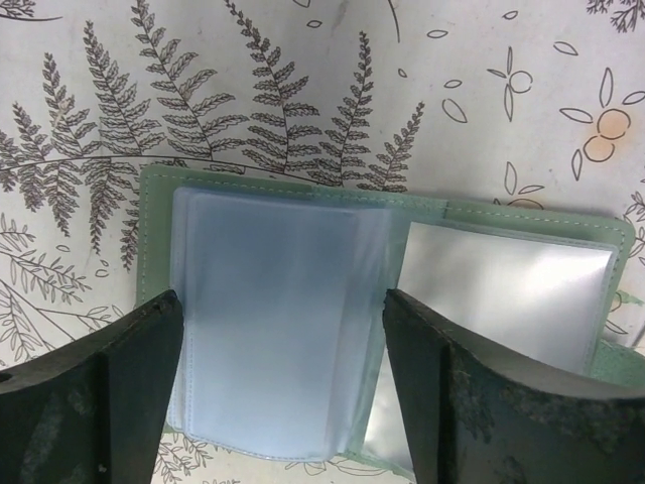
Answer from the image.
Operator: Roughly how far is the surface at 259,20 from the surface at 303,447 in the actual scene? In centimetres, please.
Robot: 14 cm
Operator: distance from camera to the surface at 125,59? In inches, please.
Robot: 5 in
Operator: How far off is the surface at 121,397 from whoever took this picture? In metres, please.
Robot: 0.09 m
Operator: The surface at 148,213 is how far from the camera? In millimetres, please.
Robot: 149 mm
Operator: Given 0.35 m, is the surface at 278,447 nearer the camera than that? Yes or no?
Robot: yes
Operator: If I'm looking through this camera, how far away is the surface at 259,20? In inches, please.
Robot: 5 in
